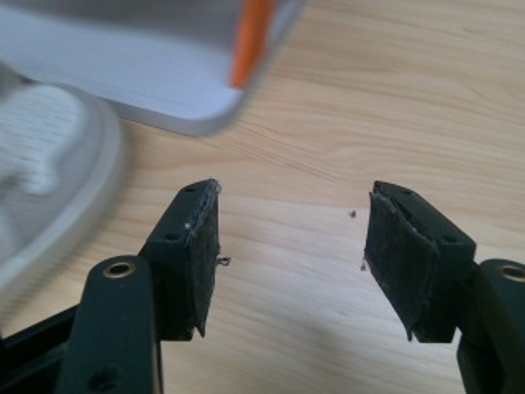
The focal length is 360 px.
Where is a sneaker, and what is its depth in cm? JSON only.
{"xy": [20, 155], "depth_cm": 13.1}
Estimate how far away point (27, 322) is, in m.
0.138
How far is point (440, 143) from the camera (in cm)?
18.6
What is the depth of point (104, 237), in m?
0.159
